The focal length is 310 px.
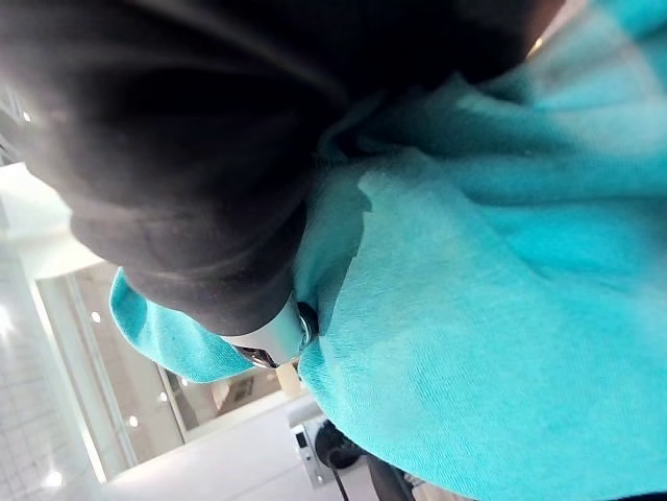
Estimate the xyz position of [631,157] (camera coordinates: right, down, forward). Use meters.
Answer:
(0.079, -0.027, 0.080)

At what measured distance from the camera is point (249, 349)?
0.290 ft

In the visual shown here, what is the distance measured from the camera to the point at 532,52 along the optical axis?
0.248 feet

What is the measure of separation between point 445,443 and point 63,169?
11.1 cm

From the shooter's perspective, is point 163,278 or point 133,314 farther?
point 133,314

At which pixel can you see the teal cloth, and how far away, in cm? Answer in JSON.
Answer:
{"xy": [490, 313], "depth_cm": 7.9}

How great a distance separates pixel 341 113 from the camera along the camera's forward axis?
0.226 feet

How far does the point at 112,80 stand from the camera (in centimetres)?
3.9

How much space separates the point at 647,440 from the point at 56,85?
13.6 centimetres

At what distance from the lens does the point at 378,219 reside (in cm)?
7.9

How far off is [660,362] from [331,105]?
0.098 metres

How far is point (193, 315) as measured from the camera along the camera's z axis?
73 millimetres

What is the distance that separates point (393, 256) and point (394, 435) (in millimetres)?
58

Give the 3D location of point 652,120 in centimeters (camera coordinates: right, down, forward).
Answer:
(8.4, -3.7, 7.9)

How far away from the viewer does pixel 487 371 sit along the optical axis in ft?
0.275

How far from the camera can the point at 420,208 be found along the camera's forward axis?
74 mm

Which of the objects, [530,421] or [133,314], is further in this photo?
[133,314]

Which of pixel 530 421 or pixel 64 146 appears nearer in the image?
pixel 64 146
